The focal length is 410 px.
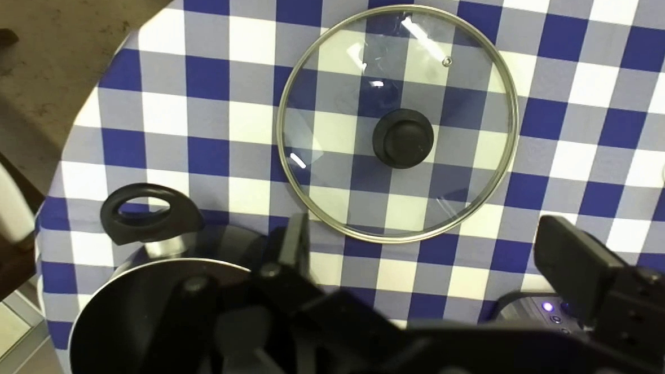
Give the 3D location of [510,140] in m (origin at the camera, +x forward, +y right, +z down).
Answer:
(0.432, 0.188, -0.049)

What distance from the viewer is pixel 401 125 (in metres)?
0.382

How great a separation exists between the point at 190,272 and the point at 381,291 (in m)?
0.226

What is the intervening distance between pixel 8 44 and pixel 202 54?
125.6cm

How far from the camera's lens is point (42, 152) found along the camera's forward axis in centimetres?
140.7

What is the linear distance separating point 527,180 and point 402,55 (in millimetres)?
199

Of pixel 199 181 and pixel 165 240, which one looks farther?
pixel 199 181

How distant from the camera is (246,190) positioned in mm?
462

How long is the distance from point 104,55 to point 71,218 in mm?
1027

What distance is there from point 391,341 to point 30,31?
1602 millimetres

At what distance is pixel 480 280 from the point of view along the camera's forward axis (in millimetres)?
498

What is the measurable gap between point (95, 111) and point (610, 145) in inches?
21.60

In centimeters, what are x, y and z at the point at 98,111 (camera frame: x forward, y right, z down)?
(43.5, -24.1, -7.8)

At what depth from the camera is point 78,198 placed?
46.6 cm

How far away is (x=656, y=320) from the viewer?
91 millimetres

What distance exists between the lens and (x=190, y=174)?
0.456 m

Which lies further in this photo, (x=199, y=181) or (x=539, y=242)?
(x=199, y=181)

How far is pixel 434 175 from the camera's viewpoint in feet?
1.479

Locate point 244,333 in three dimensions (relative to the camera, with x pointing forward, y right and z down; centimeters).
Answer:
(11.2, -2.4, 3.9)

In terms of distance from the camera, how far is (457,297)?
0.507 meters

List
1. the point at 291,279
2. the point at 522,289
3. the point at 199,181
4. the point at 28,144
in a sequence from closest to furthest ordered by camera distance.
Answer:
1. the point at 291,279
2. the point at 199,181
3. the point at 522,289
4. the point at 28,144

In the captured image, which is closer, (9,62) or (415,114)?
(415,114)

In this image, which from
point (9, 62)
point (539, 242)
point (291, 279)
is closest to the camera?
point (291, 279)
